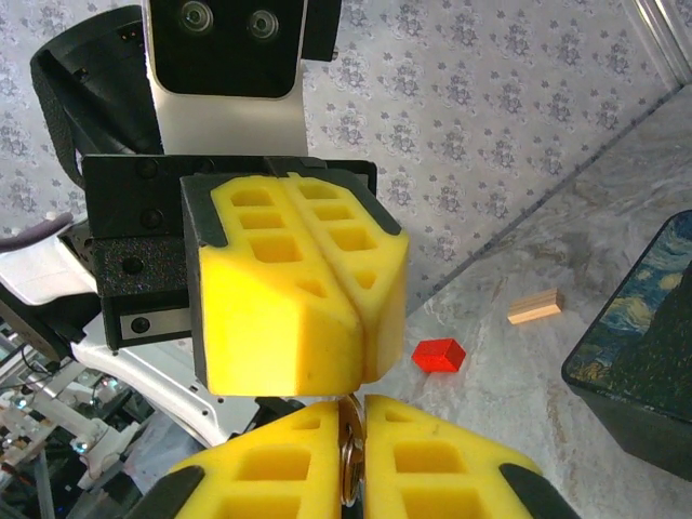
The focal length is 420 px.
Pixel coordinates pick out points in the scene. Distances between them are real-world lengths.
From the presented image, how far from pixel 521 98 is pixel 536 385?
0.483 meters

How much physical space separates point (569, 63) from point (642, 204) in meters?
0.300

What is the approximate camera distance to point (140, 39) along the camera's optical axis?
0.584 ft

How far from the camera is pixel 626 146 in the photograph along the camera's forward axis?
0.642 metres

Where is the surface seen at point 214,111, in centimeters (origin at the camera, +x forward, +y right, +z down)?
(13.1, -4.1, -4.6)

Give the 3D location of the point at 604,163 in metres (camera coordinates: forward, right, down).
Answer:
(0.648, 0.399, -0.149)

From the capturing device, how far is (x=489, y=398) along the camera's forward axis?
0.446 metres

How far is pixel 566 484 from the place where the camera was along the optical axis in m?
0.323

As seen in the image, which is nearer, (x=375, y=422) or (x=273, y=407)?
(x=375, y=422)

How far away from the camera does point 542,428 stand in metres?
0.375

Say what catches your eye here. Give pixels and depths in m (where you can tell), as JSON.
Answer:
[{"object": "key", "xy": [348, 460]}, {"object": "wooden block", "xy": [535, 308], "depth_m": 0.483}, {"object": "small red block", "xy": [438, 355], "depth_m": 0.518}]

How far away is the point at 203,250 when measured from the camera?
86mm

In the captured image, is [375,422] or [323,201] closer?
[375,422]

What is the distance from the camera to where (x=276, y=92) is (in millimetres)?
134

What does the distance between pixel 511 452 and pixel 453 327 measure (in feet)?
1.796

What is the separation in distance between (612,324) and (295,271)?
11.54 inches

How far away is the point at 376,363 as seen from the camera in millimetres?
82
